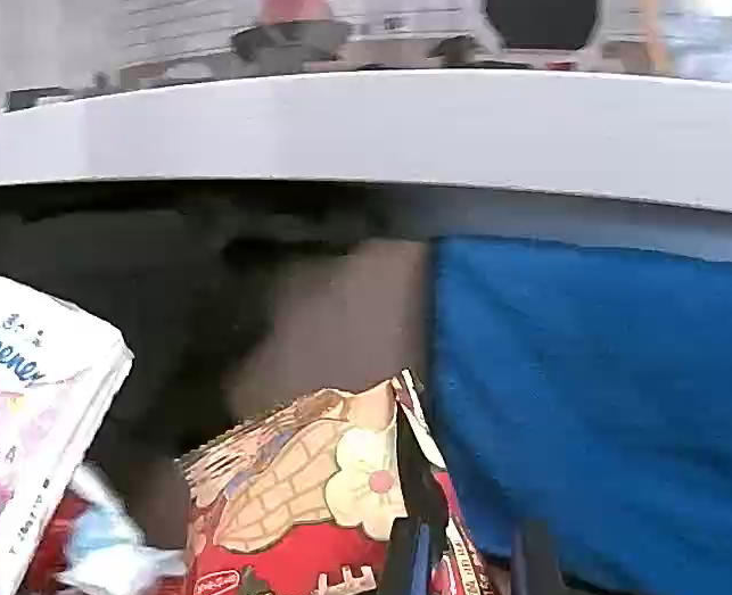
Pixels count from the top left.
Q: please estimate depth for the surface at (150,237)
(Unit: m)
A: 0.410 m or so.
Q: What's the depth of the surface at (578,304) in this frame, in m?
A: The surface at (578,304) sits about 0.307 m away.
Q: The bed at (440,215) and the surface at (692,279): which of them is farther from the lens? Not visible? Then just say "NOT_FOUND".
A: NOT_FOUND
Q: Find the red snack wrapper and give the pixel. Not visible? Then just say "NOT_FOUND".
A: (305,554)
